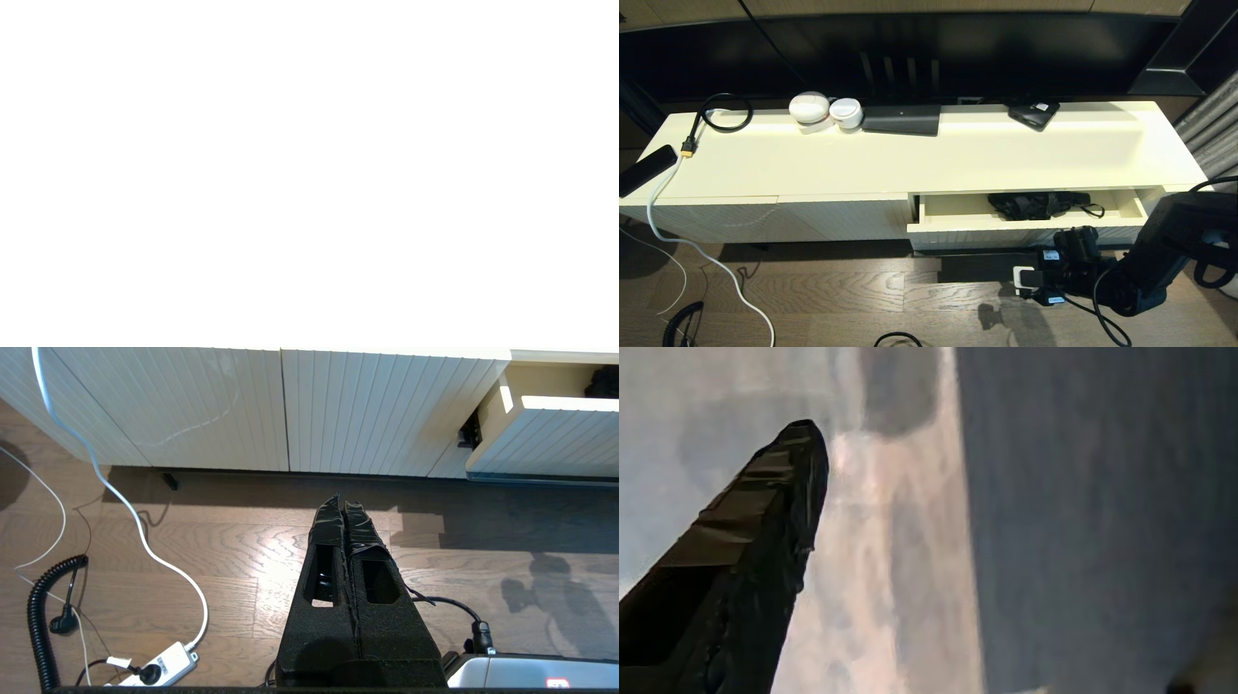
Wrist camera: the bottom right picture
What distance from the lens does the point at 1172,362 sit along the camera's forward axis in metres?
0.40

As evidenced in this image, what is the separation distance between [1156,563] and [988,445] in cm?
14.1

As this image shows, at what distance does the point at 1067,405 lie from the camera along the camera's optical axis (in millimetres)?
401

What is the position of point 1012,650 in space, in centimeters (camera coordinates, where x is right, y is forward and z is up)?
(5.6, 46.5, -8.4)

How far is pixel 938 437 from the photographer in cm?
40.0

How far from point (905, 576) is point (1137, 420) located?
0.17 m

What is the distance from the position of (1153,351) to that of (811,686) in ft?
0.94

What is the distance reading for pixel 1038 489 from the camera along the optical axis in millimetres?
420

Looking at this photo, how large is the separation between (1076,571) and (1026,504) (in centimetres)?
5.9

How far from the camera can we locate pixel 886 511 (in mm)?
415

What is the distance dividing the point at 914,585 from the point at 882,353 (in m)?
0.14

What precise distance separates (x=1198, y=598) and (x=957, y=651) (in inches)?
6.55

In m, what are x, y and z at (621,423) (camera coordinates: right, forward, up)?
(-0.152, 0.381, 0.049)

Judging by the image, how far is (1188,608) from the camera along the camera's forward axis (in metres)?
0.47

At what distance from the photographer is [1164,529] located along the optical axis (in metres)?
0.44

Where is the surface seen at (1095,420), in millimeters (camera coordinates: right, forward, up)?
(98, 406, 58)

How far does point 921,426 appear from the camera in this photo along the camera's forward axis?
1.303 ft

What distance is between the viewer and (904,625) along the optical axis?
447 mm
